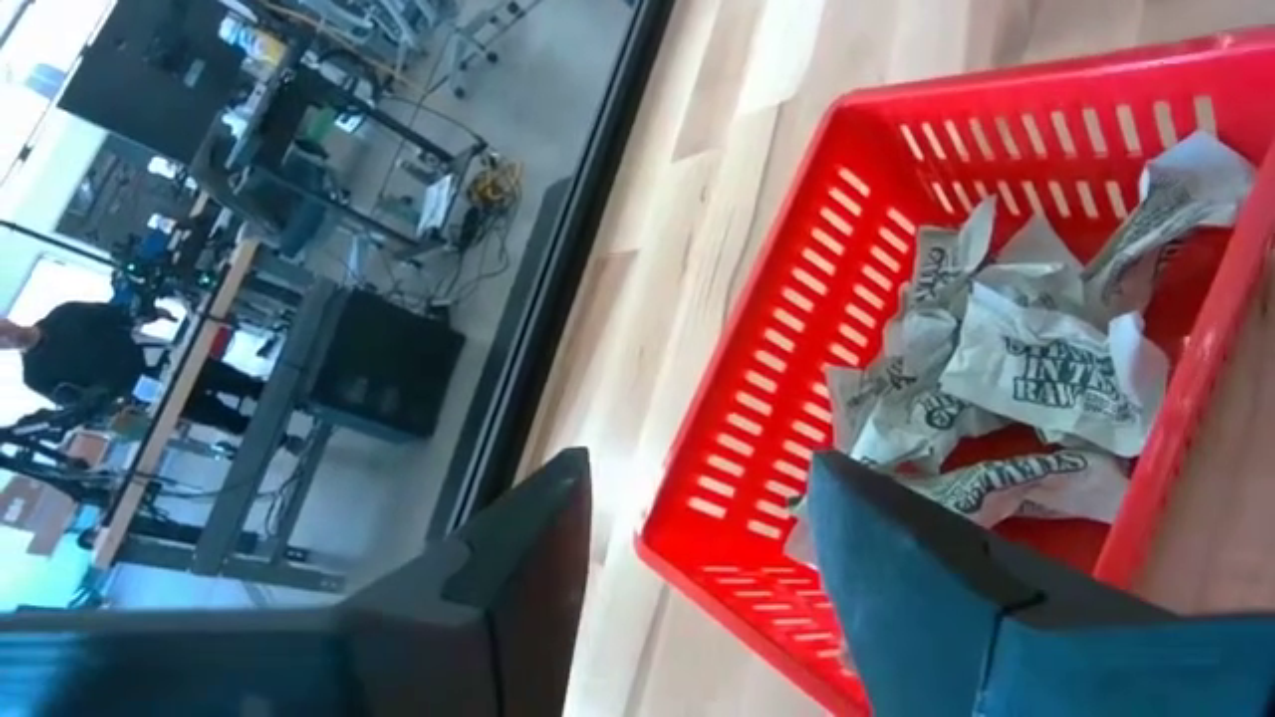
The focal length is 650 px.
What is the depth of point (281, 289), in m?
2.996
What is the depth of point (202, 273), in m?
3.040
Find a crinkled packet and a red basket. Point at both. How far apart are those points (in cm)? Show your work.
Crinkled packet: at (1064, 379), depth ≈ 15.2 cm
Red basket: at (1042, 132), depth ≈ 16.0 cm
Difference in the image plane ≈ 6.2 cm
Depth difference = 16.0 − 15.2 = 0.8 cm
Total distance = √(difference in the image plane² + depth difference²) = √(6.2² + 0.8²) = 6.3 cm
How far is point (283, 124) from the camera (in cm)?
292.3
